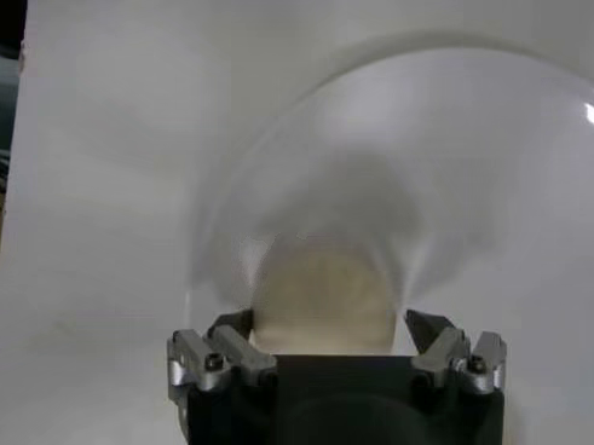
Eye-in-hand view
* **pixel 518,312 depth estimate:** 24 centimeters
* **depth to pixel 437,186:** 24 centimeters
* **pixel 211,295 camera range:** 23 centimeters
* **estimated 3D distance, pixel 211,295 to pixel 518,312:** 19 centimeters
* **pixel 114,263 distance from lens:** 24 centimeters
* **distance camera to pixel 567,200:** 23 centimeters
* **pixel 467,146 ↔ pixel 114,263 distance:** 22 centimeters
